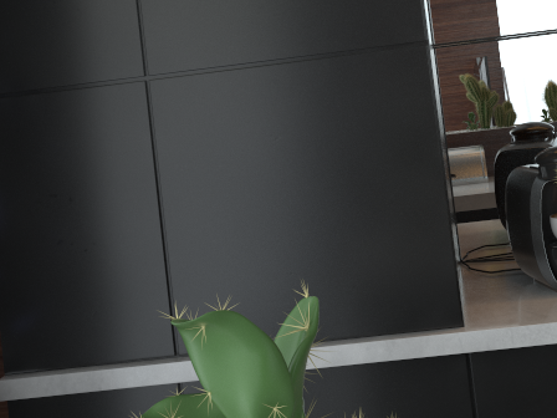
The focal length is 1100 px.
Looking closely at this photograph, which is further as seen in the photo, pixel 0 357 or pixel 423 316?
pixel 0 357

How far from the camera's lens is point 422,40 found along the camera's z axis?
2.14 meters

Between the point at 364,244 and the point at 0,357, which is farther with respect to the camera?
the point at 0,357

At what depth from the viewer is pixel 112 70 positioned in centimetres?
224

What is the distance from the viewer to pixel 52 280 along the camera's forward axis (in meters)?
2.32

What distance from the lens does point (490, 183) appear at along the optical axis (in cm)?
283

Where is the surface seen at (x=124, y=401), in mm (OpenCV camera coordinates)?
(-302, 373, 2330)

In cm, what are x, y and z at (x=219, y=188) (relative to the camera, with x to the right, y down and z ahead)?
(-12, -4, 224)

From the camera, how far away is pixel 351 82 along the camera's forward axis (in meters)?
2.17

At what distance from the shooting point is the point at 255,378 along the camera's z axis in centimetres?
72

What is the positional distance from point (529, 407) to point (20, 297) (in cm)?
103

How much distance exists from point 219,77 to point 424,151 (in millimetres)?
436

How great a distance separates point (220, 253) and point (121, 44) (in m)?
0.46

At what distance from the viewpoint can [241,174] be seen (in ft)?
7.32

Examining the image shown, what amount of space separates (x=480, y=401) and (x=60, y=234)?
898mm

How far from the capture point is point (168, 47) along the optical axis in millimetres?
2220

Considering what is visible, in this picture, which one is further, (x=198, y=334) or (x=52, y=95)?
(x=52, y=95)

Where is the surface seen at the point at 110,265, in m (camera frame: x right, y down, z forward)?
(-0.34, 0.11, 2.30)

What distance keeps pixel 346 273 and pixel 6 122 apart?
752 millimetres

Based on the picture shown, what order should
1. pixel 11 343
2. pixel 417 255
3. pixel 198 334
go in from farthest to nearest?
1. pixel 11 343
2. pixel 417 255
3. pixel 198 334

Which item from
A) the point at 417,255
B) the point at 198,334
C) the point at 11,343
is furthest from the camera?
the point at 11,343

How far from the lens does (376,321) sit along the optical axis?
223 cm

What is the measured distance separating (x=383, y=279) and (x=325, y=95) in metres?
0.38
